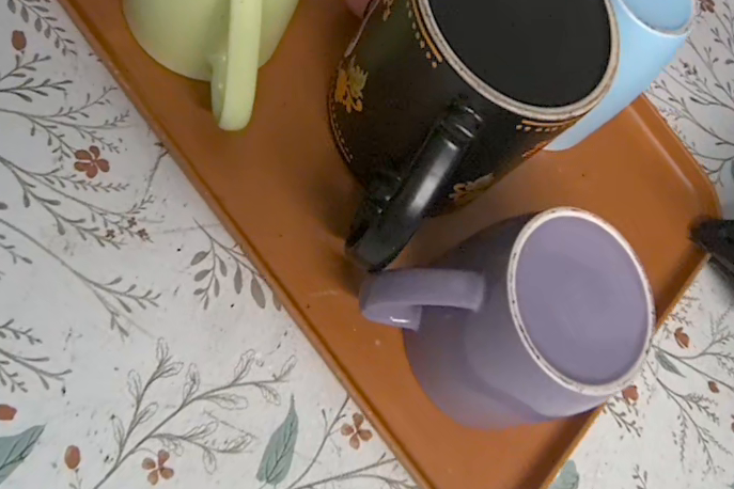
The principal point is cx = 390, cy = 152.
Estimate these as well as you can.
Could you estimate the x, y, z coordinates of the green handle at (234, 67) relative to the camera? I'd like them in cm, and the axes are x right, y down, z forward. [-6.8, -3.6, 30.3]
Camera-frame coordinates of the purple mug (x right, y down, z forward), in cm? [6.8, 7.9, 30.9]
